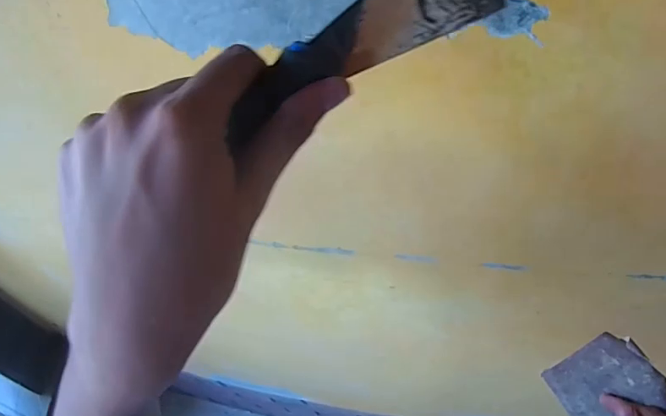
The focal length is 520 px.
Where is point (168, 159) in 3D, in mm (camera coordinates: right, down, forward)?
(-60, -17, 181)

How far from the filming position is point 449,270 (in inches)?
18.62

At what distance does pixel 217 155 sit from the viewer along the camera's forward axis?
195mm

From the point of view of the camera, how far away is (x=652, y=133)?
10.40 inches

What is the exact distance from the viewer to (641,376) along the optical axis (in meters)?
0.35

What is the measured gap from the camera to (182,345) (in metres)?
0.22

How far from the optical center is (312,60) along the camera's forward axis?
22.1 centimetres

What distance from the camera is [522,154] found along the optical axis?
31.7 centimetres

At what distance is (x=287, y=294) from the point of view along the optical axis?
0.60 m

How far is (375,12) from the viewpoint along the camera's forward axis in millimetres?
216

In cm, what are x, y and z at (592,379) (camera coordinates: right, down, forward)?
(21.0, 14.4, 37.5)

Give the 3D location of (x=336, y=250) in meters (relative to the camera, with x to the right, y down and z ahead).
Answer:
(0.003, 0.040, 0.495)
